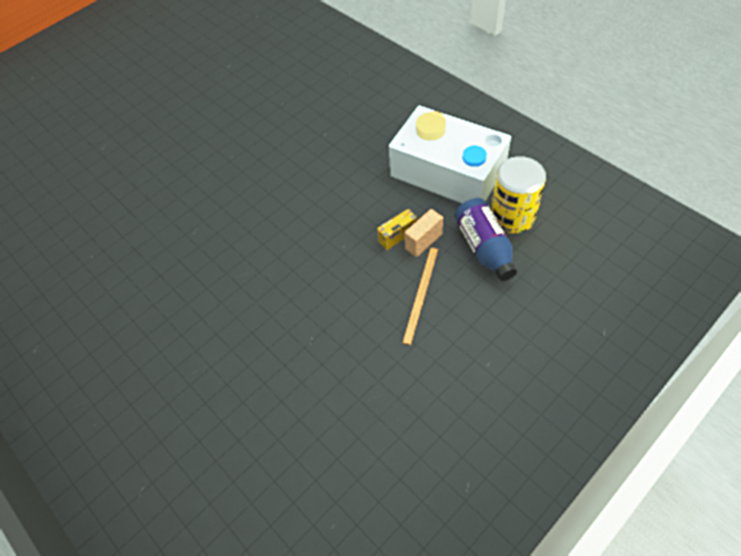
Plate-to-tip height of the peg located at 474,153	1 centimeter
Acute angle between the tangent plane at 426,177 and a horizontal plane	90 deg
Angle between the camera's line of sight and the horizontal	57 deg
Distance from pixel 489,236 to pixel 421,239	11 centimeters
